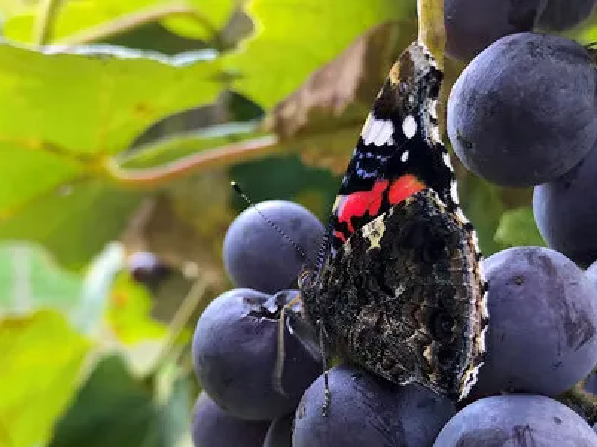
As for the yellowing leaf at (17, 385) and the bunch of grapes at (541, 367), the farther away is the yellowing leaf.
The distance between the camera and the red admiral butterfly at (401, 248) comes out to 16.8 centimetres.
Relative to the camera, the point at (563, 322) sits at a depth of 15.0 centimetres.
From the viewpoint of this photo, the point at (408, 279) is 16.7 centimetres away.
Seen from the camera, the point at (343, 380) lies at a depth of 15.9 centimetres.
